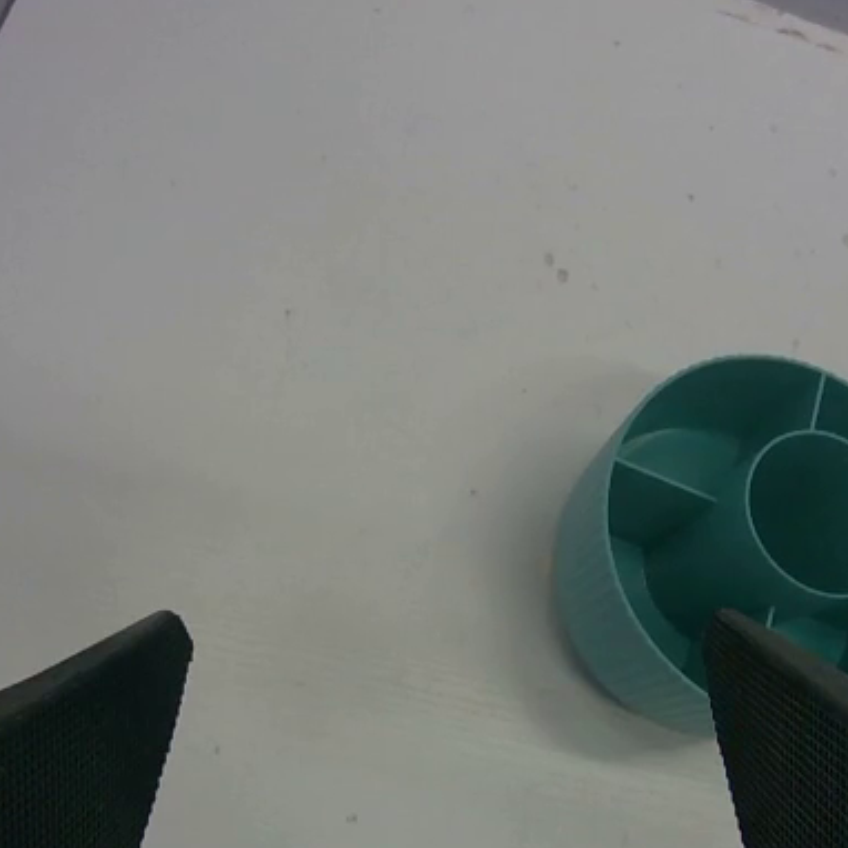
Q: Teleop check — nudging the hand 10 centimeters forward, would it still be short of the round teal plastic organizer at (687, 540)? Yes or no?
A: yes
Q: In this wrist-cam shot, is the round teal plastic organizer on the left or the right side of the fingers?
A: right
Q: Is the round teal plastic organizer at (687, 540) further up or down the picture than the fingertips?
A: up
